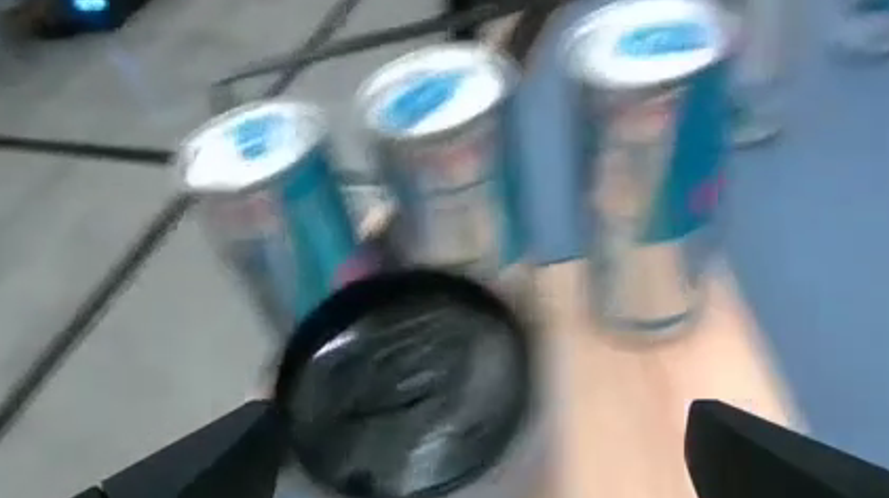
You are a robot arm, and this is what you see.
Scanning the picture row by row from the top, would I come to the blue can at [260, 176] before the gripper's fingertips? yes
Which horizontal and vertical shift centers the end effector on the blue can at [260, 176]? 6.4cm to the left and 2.0cm up
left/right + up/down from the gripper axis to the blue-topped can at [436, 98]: 0.5cm to the left and 4.4cm up
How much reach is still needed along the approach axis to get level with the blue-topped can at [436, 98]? about 15.8cm
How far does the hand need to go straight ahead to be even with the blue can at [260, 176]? about 13.6cm
